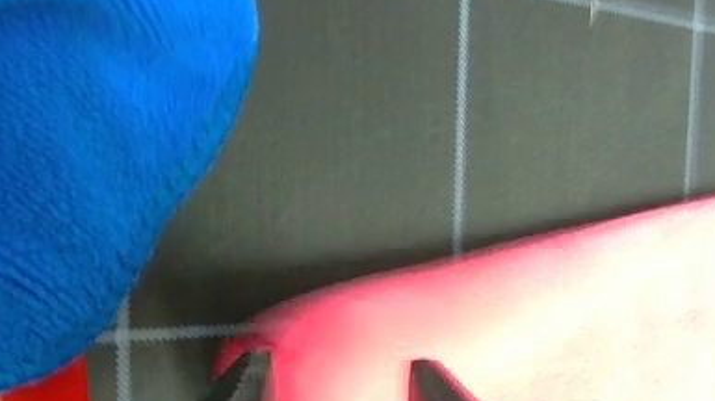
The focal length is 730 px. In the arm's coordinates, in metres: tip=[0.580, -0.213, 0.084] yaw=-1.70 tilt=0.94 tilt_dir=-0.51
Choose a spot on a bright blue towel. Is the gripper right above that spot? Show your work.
Bright blue towel: pixel (51, 8)
Going straight down, the gripper lands at: (240, 341)
Offset right in the picture ≈ -0.057 m
Offset up in the picture ≈ 0.056 m
Picture right, in the arm's axes = (cos(yaw), sin(yaw)) = (cos(-1.70), sin(-1.70)) = (-0.129, -0.992)
Picture up, in the arm's axes = (-sin(yaw), cos(yaw)) = (0.992, -0.129)
Move = offset right × picture right + offset up × picture up = -0.057 × (-0.129, -0.992) + 0.056 × (0.992, -0.129) = (0.063, 0.049) m
Target = tip + move = (0.580, -0.213) + (0.063, 0.049) = (0.643, -0.164) m
Distance to move = √(0.063² + 0.049²) = 0.080 m
Lined up (within 0.02 m)? 0.080 ≥ 0.02, so no
